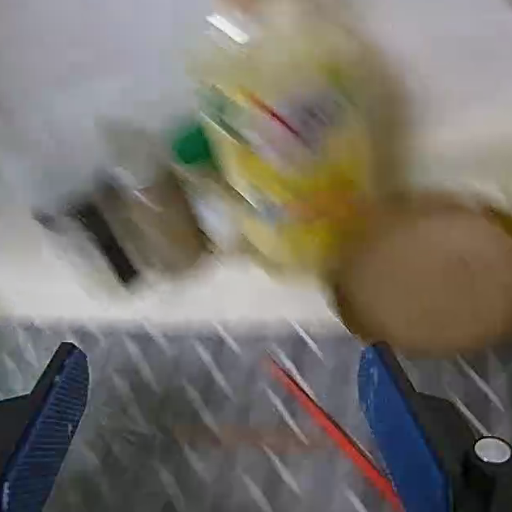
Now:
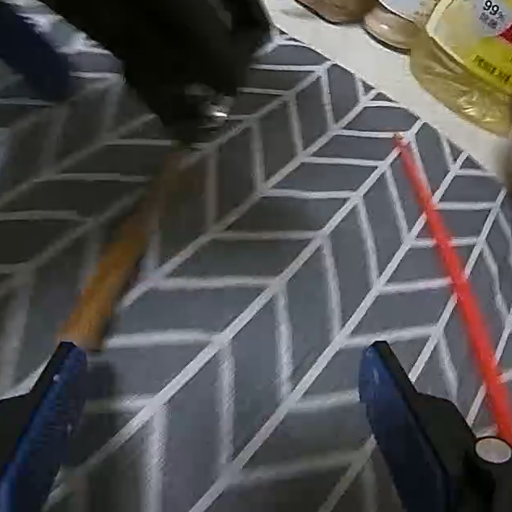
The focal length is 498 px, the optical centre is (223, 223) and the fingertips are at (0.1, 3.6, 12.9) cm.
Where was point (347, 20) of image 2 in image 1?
[197, 255]
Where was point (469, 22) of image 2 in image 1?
[260, 222]
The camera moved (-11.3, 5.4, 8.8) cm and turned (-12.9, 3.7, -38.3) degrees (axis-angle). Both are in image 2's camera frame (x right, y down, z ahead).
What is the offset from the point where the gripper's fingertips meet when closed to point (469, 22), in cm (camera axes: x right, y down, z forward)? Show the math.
In image 1: (260, 222)
Lens distortion: too large to triangulate
Estimated depth ≈ 23.8 cm
Right of the camera ≈ 13.8 cm
Down from the camera ≈ -11.3 cm
Offset = (right, down, depth) − fingertips = (13.8, -11.3, 23.8) − (0.1, 3.6, 12.9) = (13.7, -14.9, 10.9) cm
Between the fingers? no
